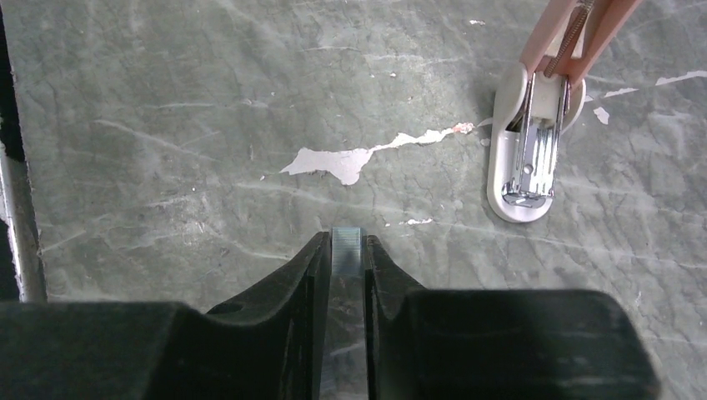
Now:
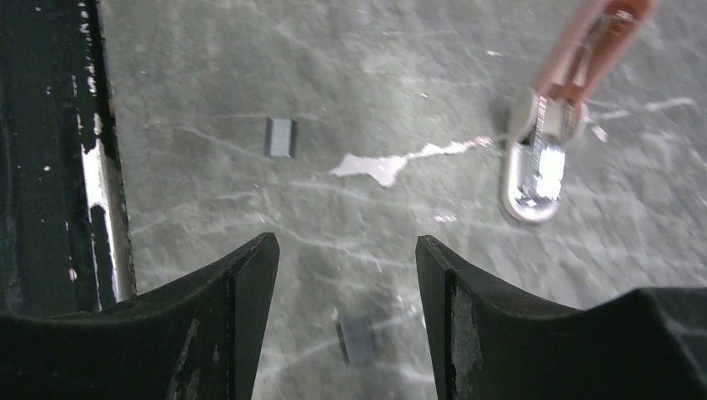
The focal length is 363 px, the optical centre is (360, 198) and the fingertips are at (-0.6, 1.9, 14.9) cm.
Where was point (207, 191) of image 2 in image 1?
[134, 197]
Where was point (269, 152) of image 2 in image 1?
[208, 148]
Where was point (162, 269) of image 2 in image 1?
[81, 293]
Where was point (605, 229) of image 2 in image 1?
[608, 228]
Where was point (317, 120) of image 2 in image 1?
[265, 108]
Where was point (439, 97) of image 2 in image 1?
[412, 77]
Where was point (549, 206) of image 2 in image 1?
[540, 202]
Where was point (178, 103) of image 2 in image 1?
[96, 92]
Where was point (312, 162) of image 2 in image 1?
[260, 159]
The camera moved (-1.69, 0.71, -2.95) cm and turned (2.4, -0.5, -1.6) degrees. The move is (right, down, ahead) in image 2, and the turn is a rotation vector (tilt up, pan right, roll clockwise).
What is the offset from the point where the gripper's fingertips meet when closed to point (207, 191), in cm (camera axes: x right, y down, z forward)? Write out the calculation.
Same point in image 1: (134, 197)
Lens distortion: small
Without the rotation = (134, 197) rotated by (-2.4, 0.5, 1.6) degrees = (138, 206)
Disparity in x = 138 - 207 = -69 px
Pixels from centre = 138 - 360 = -222 px
Depth = (focal length × move right - pixels from centre × move ahead) / disparity = (363 × (-1.69) - (-222) × (-2.95)) / (-69) = (-613.47 - 654.9) / (-69) = -1268.37 / (-69) = 18.4 cm
Right of the camera = (x - centre x) × depth / focal length = (207 - 360) × 18.4 / 363 = -7.8 cm
Down from the camera = (y - centre y) × depth / focal length = (191 - 198) × 18.4 / 363 = -0.4 cm
From the fingertips = (right, down, depth) - fingertips = (-7.8, -0.4, 18.4) - (-0.6, 1.9, 14.9) = (-7.2, -2.3, 3.5) cm
Would the fingertips close on that exact spot? no
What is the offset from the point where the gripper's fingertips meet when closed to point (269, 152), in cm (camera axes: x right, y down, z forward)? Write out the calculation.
Same point in image 1: (208, 148)
Lens distortion: small
Without the rotation = (208, 148) rotated by (-2.4, 0.5, 1.6) degrees = (214, 159)
Disparity in x = 214 - 269 = -55 px
Pixels from centre = 214 - 360 = -146 px
Depth = (focal length × move right - pixels from centre × move ahead) / disparity = (363 × (-1.69) - (-146) × (-2.95)) / (-55) = (-613.47 - 430.7) / (-55) = -1044.17 / (-55) = 19.0 cm
Right of the camera = (x - centre x) × depth / focal length = (269 - 360) × 19.0 / 363 = -4.8 cm
Down from the camera = (y - centre y) × depth / focal length = (152 - 198) × 19.0 / 363 = -2.4 cm
From the fingertips = (right, down, depth) - fingertips = (-4.8, -2.4, 19.0) - (-0.6, 1.9, 14.9) = (-4.2, -4.3, 4.1) cm
Would the fingertips close on that exact spot? no
